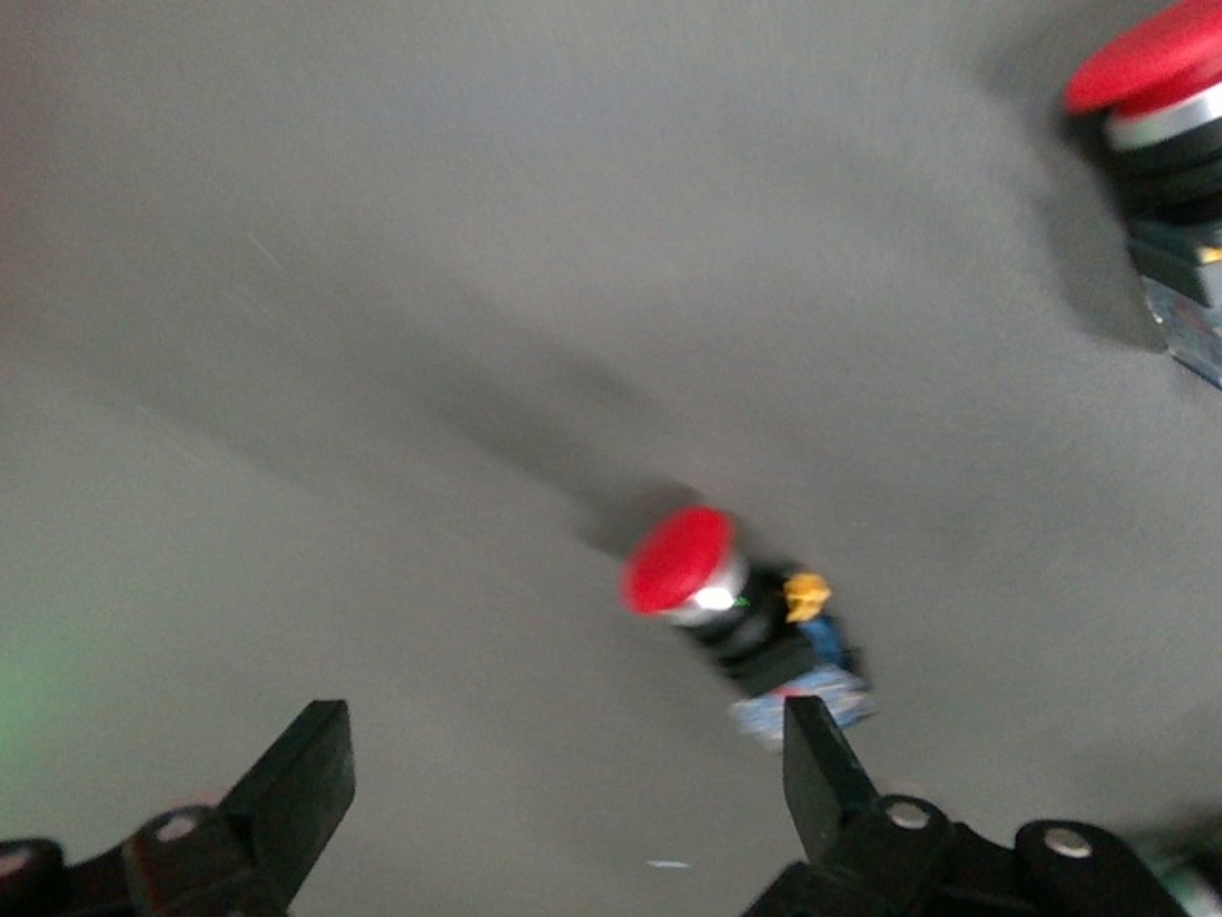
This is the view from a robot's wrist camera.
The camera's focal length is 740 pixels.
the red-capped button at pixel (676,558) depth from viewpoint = 21cm
